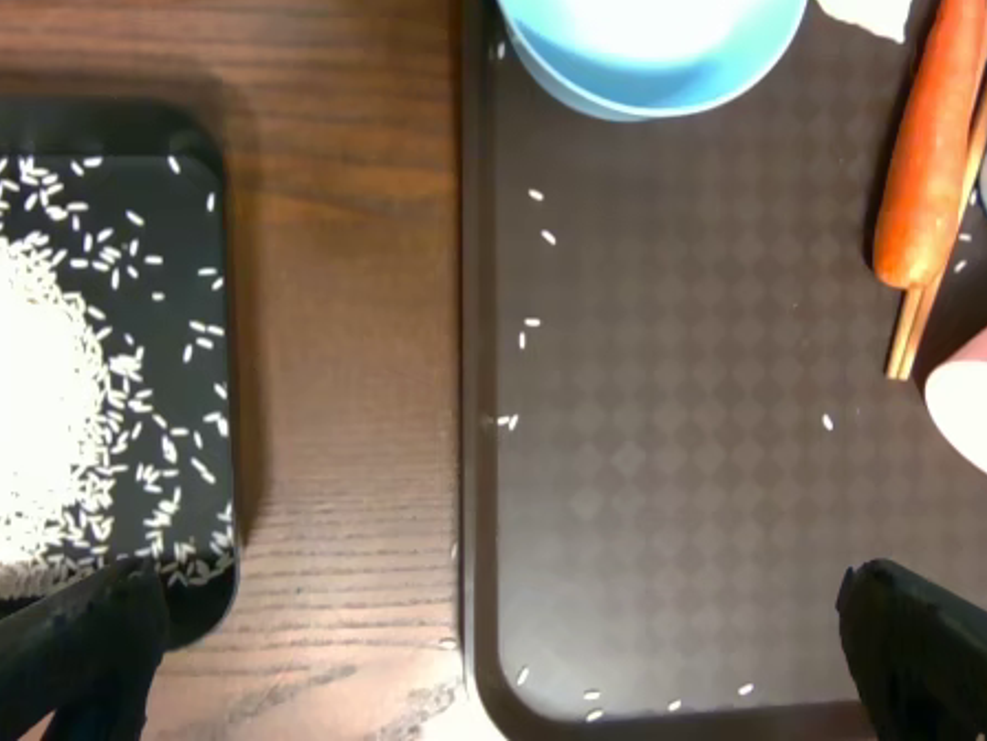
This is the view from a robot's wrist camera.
Measure the sideways offset of the small light blue dish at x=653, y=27 from the jaws.
About 2.3 inches right.
Quick check: fingertips to the brown serving tray at x=677, y=508, along the approach axis, how far?
It's 6.7 inches.
The small light blue dish: how far in front of the fingers, along the direction the hand points?
9.9 inches.
What left-right shift would put the TCP in line with the brown serving tray at x=677, y=508?
2.8 inches right.
How far must the arm move sideways so the gripper is aligned with the carrot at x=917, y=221?
It's 6.5 inches right.
how much up/down does the arm need to go, in the gripper's frame, to face the small light blue dish straight on
2.4 inches up in the tool frame.
How far should I advance the hand so its fingertips are level with the carrot?
Approximately 8.3 inches.
